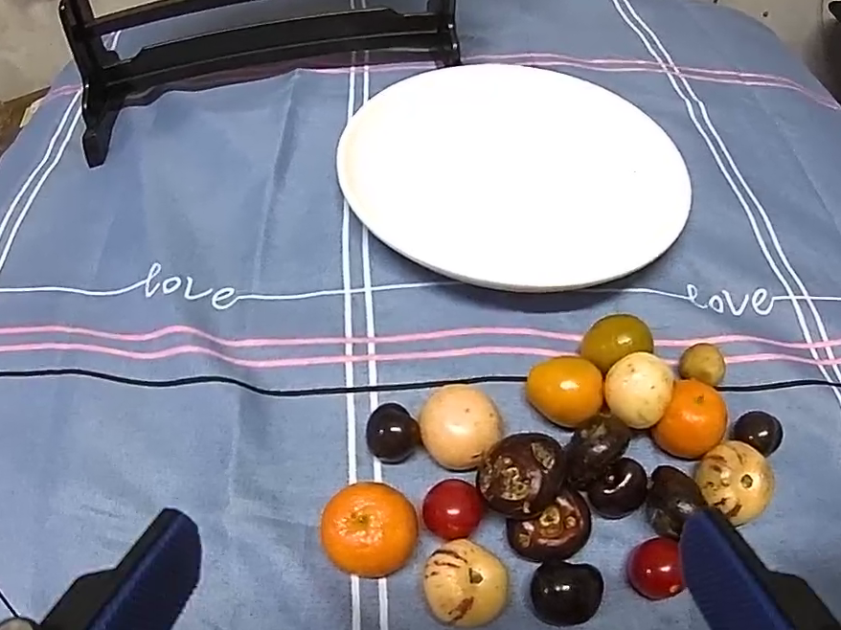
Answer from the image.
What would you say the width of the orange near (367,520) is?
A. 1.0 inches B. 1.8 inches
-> B
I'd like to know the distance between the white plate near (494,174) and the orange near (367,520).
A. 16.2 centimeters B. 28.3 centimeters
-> B
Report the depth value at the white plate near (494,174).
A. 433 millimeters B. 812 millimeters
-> A
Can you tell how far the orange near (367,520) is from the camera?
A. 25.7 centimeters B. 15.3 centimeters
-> A
